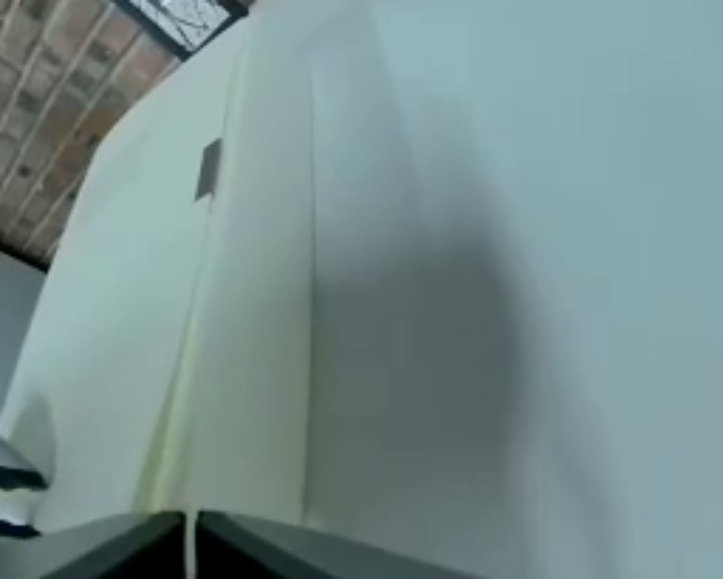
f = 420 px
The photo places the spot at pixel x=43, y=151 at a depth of 24.5 in.
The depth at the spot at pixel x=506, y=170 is 6.9 in.
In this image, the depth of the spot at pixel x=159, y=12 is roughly 17.8 in.
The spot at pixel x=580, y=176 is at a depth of 6.2 in.
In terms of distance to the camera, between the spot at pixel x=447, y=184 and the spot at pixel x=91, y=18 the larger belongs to the spot at pixel x=91, y=18.
